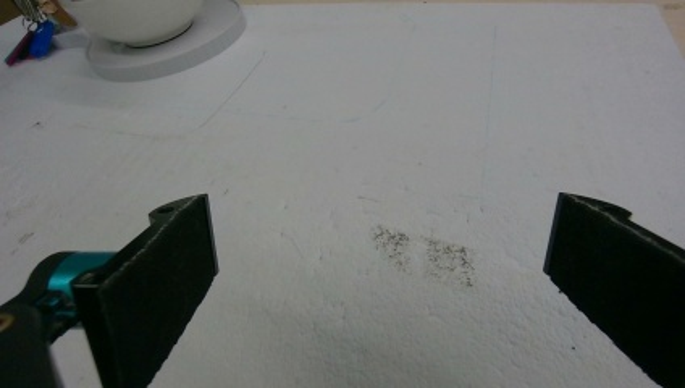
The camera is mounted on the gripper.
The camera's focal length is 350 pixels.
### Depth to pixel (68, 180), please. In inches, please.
About 9.7 inches from the camera.

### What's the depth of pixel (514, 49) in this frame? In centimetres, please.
It's 27.7 centimetres away.

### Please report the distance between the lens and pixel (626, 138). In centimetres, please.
20.2 centimetres, roughly.

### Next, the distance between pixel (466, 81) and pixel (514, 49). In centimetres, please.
I'd say 5.8 centimetres.

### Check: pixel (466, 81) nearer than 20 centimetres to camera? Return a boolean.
False

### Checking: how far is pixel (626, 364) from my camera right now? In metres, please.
It's about 0.130 metres away.

